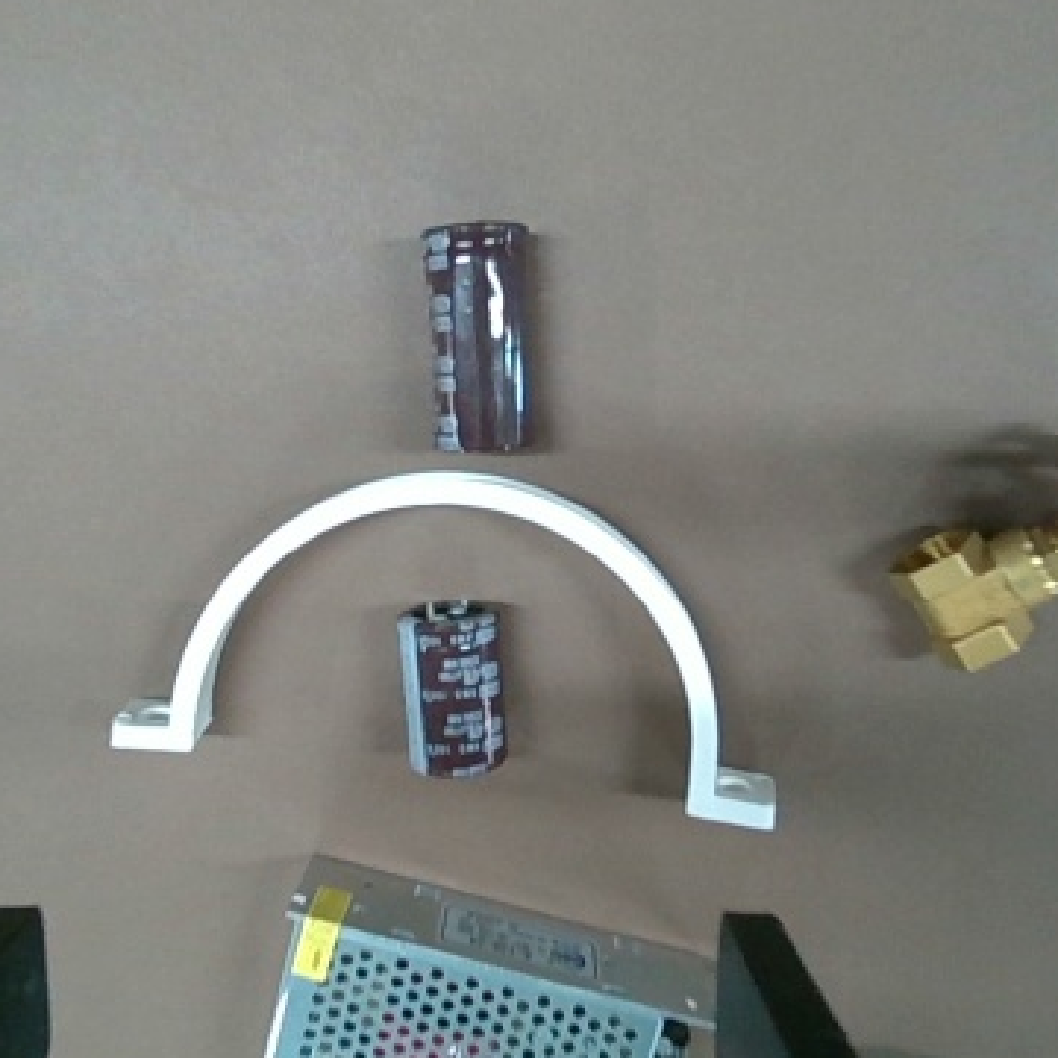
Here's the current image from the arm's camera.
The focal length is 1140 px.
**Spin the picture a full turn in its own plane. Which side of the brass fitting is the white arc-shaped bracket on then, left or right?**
left

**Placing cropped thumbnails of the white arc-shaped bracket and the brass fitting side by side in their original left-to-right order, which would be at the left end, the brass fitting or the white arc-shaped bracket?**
the white arc-shaped bracket

